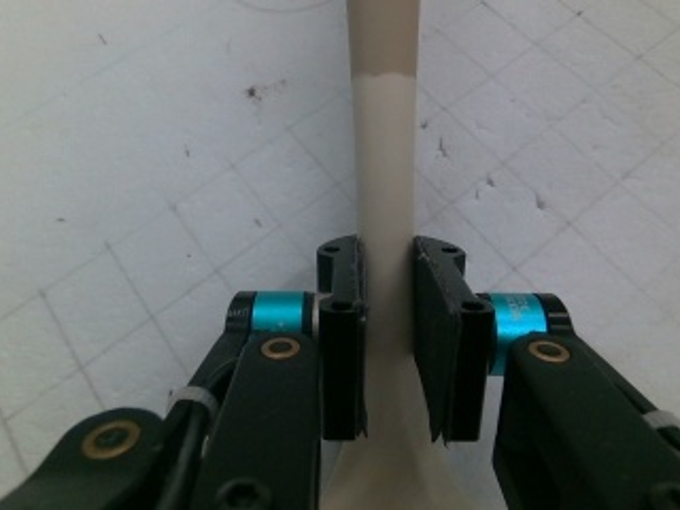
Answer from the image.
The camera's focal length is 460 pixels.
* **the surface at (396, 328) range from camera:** 91 millimeters
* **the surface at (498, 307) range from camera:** 76 millimeters
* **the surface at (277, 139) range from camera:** 130 millimeters
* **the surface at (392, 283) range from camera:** 94 millimeters
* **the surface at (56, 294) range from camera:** 114 millimeters
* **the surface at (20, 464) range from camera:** 99 millimeters
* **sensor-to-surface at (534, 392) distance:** 60 millimeters
